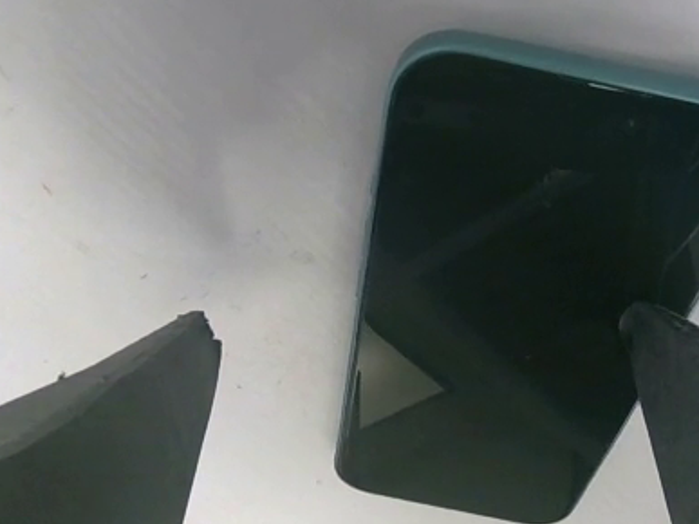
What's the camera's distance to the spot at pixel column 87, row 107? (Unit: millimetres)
152 millimetres
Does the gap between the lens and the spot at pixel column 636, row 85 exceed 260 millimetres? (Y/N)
N
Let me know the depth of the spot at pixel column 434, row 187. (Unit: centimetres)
13.4 centimetres
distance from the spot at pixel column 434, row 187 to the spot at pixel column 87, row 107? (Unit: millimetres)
75 millimetres
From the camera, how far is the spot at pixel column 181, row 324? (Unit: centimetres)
14.0 centimetres
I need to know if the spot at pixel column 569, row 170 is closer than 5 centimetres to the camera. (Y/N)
N
